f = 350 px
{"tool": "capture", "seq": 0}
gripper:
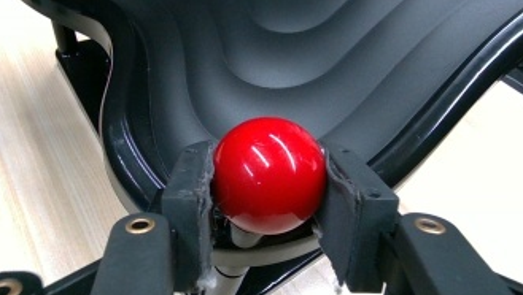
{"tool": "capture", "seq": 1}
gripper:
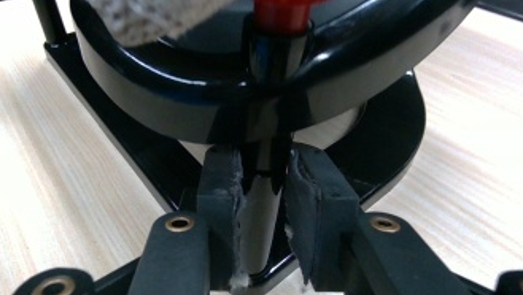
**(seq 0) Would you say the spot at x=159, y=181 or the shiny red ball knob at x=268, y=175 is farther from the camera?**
the spot at x=159, y=181

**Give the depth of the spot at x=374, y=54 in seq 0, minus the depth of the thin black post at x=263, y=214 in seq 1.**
4.5 centimetres

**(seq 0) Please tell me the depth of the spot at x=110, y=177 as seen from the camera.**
12.5 centimetres

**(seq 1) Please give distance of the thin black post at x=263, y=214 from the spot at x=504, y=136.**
22.7 centimetres

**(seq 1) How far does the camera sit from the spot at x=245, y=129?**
7.4 centimetres

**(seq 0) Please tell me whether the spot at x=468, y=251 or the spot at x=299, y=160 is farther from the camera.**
the spot at x=299, y=160

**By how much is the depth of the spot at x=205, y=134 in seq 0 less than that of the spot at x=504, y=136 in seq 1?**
10.6 centimetres

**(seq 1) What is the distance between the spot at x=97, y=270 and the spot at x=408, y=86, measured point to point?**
24.4 centimetres

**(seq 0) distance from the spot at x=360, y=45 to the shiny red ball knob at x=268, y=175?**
9.5 centimetres

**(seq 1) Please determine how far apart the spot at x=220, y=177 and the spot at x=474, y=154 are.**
21.6 centimetres

